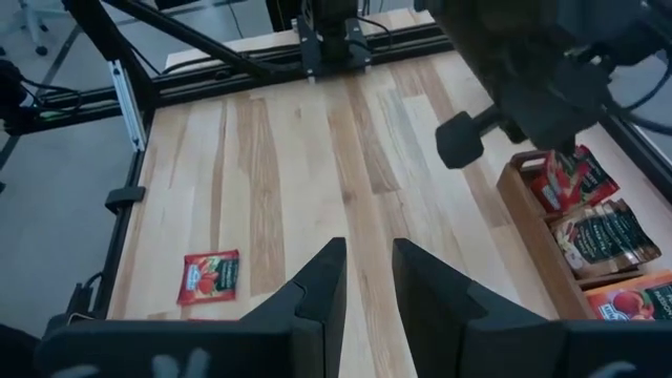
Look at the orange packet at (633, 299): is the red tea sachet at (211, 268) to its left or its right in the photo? Left.
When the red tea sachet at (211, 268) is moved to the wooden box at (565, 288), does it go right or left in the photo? Right.
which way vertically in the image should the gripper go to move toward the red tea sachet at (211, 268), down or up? Down.
